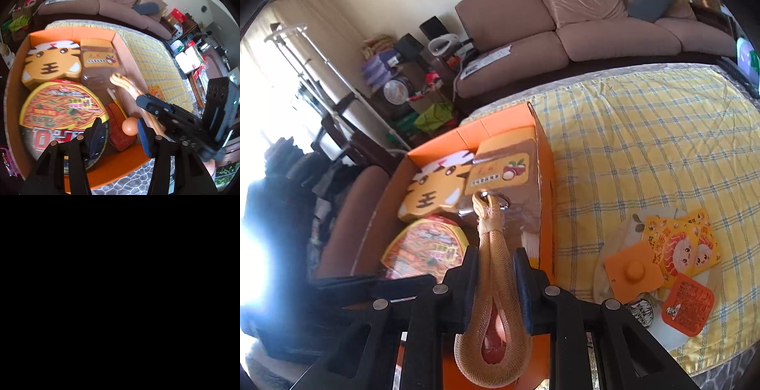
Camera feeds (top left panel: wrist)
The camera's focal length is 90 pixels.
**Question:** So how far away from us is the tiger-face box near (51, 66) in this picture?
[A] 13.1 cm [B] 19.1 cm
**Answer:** [A]

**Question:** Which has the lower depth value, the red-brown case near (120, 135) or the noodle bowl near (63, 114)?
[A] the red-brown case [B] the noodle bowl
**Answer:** [B]

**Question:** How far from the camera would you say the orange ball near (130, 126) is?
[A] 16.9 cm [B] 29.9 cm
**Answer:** [A]

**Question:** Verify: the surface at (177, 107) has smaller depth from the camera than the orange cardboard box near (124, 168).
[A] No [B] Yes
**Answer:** [A]

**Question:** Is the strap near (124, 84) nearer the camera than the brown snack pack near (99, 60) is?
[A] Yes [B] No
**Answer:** [A]

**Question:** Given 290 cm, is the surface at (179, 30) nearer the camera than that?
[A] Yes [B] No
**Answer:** [A]

